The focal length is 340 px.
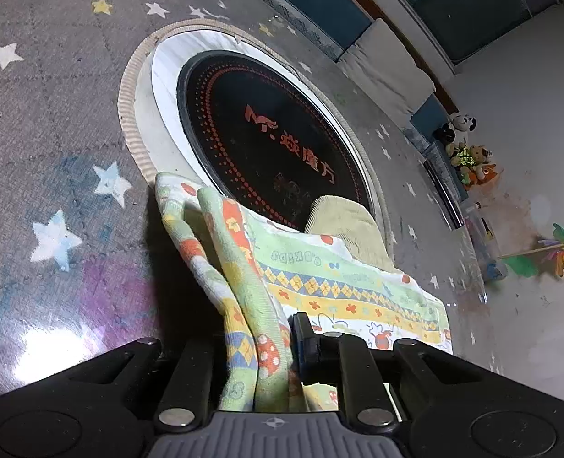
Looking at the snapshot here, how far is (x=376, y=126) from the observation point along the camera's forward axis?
1.757 ft

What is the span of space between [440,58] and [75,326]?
304.0 centimetres

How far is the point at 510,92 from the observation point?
6.441 feet

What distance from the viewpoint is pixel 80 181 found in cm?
13.7

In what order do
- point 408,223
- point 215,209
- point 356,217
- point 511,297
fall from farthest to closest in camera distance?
point 511,297, point 408,223, point 356,217, point 215,209

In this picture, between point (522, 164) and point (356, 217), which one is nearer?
point (356, 217)

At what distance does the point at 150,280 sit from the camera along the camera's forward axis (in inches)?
5.65

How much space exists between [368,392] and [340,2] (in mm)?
1937

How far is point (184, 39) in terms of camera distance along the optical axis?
10.09 inches

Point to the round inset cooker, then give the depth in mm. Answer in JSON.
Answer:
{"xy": [270, 140], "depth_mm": 281}

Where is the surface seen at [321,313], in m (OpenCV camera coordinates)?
(0.022, 0.046, 0.180)

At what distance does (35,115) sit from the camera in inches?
5.11

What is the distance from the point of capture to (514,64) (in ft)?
6.565

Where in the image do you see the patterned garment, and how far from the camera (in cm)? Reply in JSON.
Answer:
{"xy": [347, 287], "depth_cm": 20.1}

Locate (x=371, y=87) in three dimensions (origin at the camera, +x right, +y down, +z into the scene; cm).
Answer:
(49.6, -78.2, 172.8)

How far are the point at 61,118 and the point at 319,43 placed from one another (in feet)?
6.137

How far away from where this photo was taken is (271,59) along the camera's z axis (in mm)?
366

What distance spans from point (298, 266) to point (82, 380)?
0.129m

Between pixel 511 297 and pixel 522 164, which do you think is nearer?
pixel 511 297
